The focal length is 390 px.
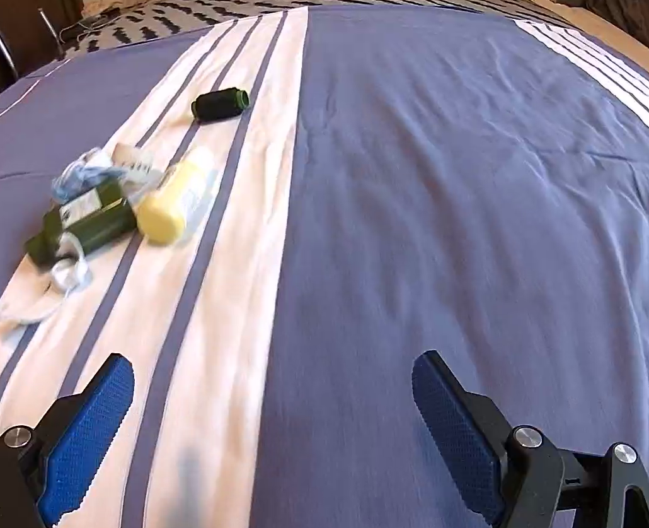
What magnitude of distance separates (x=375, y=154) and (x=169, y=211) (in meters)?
0.15

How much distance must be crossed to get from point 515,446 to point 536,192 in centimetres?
21.5

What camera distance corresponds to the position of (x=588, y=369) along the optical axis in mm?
146

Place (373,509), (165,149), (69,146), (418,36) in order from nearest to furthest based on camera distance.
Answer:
(373,509) → (165,149) → (69,146) → (418,36)

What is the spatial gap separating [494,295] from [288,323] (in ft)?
0.33

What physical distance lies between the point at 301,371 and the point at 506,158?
0.22m

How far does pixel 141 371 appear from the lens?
161mm

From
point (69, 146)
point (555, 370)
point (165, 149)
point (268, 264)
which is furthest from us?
point (69, 146)

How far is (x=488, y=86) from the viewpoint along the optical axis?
377 mm

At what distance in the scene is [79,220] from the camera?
214 millimetres

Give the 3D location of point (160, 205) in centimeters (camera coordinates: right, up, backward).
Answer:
(-9.5, 3.4, -21.1)

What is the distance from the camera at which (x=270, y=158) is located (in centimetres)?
28.0

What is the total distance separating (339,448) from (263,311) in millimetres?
75

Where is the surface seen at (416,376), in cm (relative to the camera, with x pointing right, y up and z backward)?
(3.0, -3.5, -11.7)

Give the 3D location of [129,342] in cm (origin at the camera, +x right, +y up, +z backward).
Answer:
(-9.7, -4.0, -17.5)

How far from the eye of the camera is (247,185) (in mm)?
259

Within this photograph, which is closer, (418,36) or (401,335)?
(401,335)

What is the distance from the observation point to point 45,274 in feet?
0.70

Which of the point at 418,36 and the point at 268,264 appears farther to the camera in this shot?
the point at 418,36

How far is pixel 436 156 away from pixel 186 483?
0.25 m

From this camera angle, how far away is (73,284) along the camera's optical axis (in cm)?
20.2

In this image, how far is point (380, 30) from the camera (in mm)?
525

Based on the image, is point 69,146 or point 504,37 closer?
point 69,146
